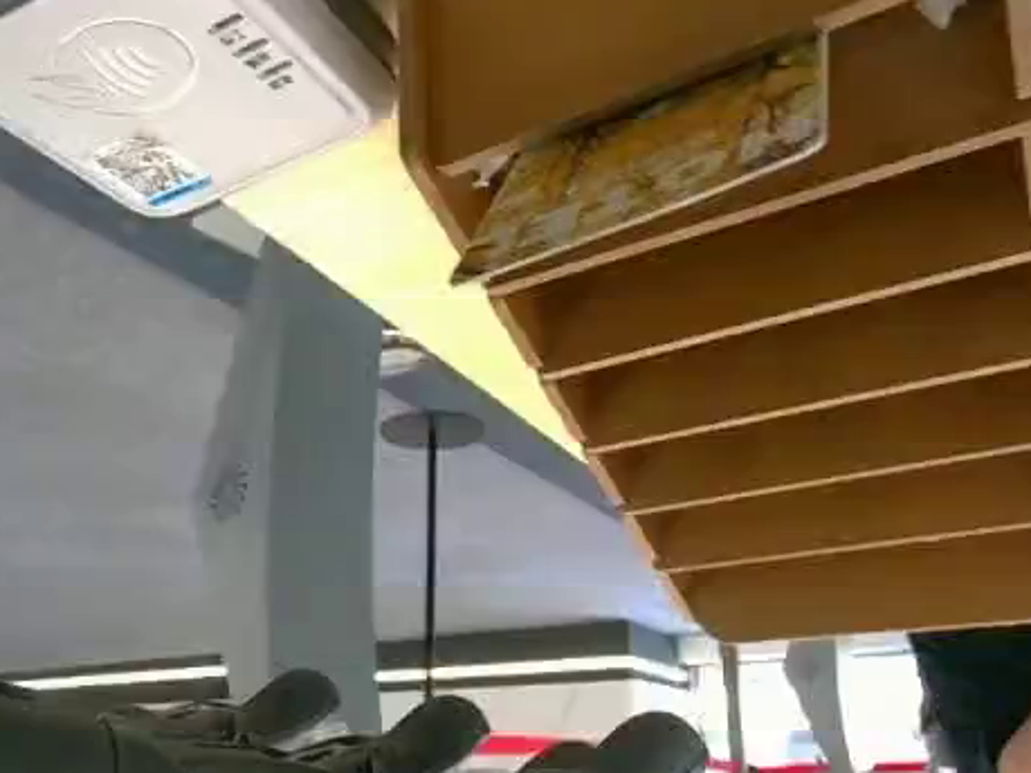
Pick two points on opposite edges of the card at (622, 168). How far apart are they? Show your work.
Real size: about 5.4 cm
Edges: (478, 228), (826, 84)
Size in the image = sqrt((826 - 478)^2 + (228 - 84)^2) = 377 px
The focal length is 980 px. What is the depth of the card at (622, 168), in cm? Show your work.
Depth = focal length * real size / size in the image = 980 * 5.4 / 377 = 14.0 cm
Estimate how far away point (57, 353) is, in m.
2.212
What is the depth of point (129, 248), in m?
1.769
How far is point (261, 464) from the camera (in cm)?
137.4
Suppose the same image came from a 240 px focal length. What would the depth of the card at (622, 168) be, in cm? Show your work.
Depth = focal length * real size / size in the image = 240 * 5.4 / 377 = 3.4 cm
